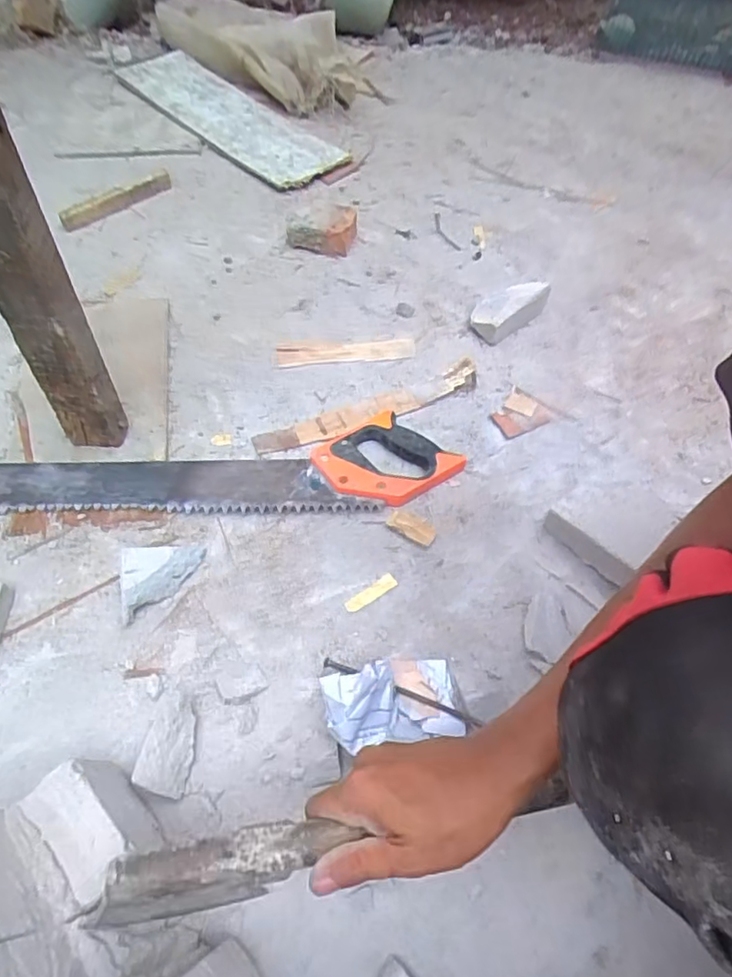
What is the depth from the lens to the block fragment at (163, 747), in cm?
52.2
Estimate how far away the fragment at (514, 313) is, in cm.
85.0
